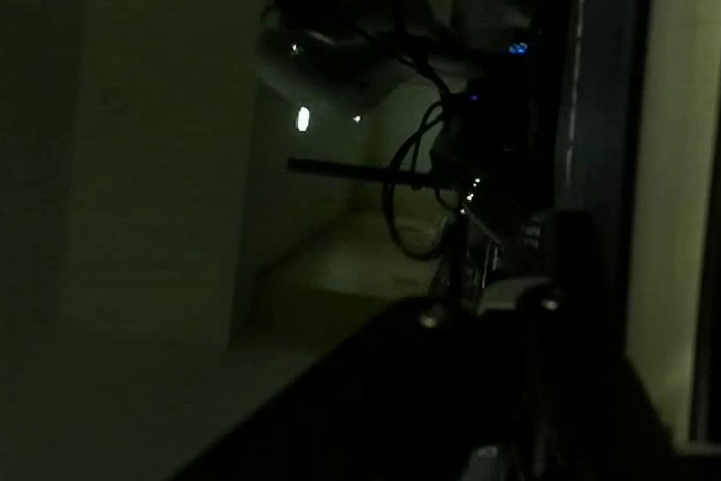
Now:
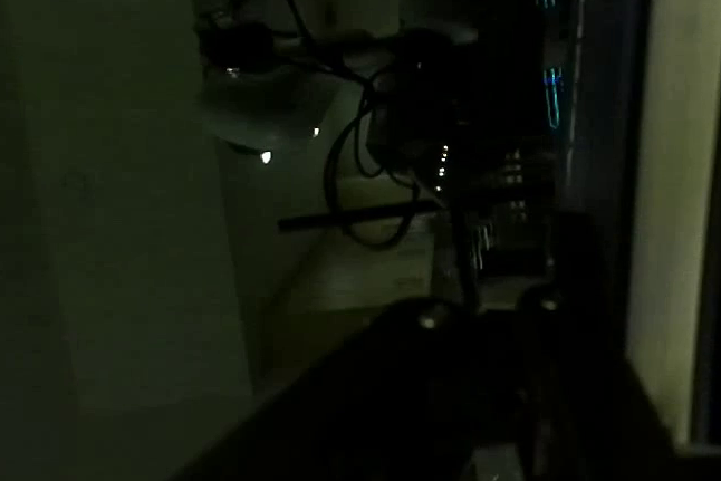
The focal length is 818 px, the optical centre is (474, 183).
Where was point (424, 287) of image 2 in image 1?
[423, 287]
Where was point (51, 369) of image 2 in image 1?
[43, 274]
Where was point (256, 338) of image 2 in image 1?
[245, 296]
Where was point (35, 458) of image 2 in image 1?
[4, 354]
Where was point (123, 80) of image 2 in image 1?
[186, 15]
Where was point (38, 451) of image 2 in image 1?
[9, 348]
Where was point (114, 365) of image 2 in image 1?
[104, 286]
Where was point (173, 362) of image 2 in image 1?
[160, 297]
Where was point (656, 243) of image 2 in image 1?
moved
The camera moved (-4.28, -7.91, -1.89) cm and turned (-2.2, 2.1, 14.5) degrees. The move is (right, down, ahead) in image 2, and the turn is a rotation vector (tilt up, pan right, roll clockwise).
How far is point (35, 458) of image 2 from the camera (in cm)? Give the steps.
In image 1: (4, 354)
Lens distortion: small
Corrected for the turn = (4, 354) rotated by (2.2, -2.1, -14.5) degrees = (24, 442)
Shift in y = 442 - 458 = -16 px
Pixels from centre = 442 - 183 = 259 px
Depth = (focal length * move down - pixels from centre * move ahead) / shift = (818 * (-7.91) - 259 * (-1.89)) / (-16) = (-6470.38 - (-489.51)) / (-16) = -5980.87 / (-16) = 373.8 cm
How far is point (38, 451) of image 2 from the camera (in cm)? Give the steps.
In image 1: (9, 348)
Lens distortion: small
Corrected for the turn = (9, 348) rotated by (2.2, -2.1, -14.5) degrees = (27, 435)
Shift in y = 435 - 451 = -16 px
Pixels from centre = 435 - 183 = 252 px
Depth = (focal length * move down - pixels from centre * move ahead) / shift = (818 * (-7.91) - 252 * (-1.89)) / (-16) = (-6470.38 - (-476.28)) / (-16) = -5994.1 / (-16) = 374.6 cm
